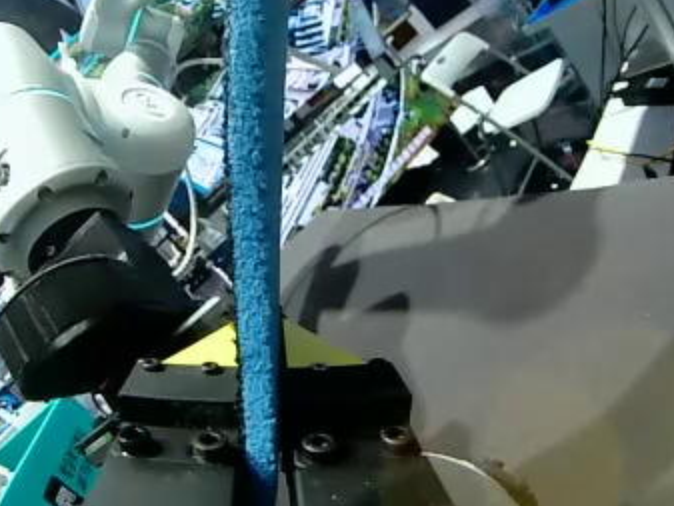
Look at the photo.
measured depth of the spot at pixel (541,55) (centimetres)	188
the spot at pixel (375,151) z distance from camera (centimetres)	264
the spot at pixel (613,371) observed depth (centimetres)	20
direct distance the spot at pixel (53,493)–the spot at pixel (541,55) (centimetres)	245
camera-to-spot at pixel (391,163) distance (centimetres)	266
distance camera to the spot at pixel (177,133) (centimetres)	30
